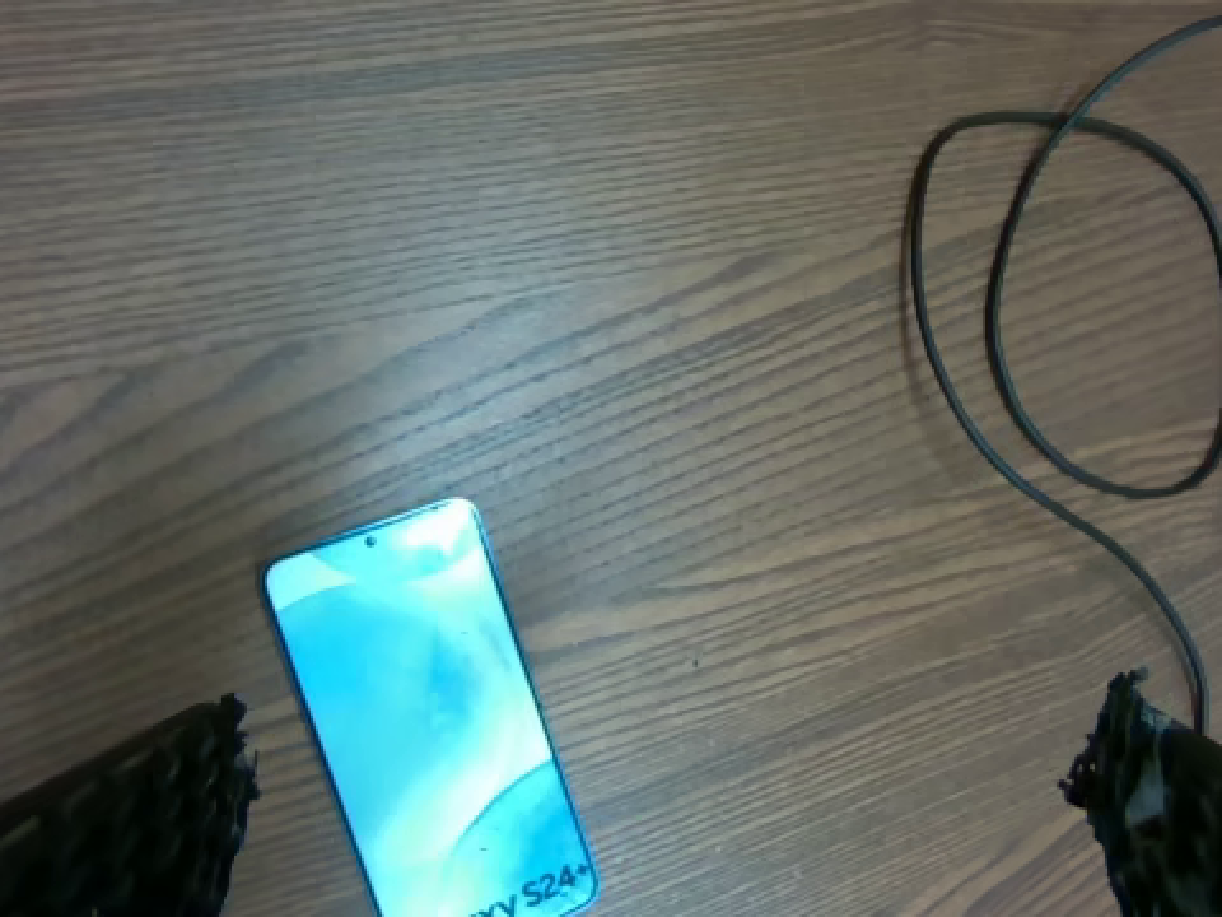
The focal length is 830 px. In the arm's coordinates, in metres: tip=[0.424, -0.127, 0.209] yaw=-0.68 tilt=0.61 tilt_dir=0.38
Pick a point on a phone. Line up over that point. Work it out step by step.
Phone: pixel (383, 597)
Going straight down, the gripper lands at: (447, 591)
Gap right in the image ~ -0.022 m
Gap up in the image ~ -0.002 m
Image right, in the arm's axes = (cos(yaw), sin(yaw)) = (cos(-0.68), sin(-0.68)) = (0.778, -0.629)
Image up, in the arm's axes = (-sin(yaw), cos(yaw)) = (0.629, 0.778)
Move = gap right * image right + gap up * image up = -0.022 * (0.778, -0.629) + (-0.002) * (0.629, 0.778) = (-0.018, 0.012) m
New position = tip + move = (0.424, -0.127) + (-0.018, 0.012) = (0.406, -0.115) m
Distance to move = sqrt((-0.018)**2 + 0.012**2) = 0.022 m
Lined up already (within 0.02 m)? 0.022 >= 0.02, so no
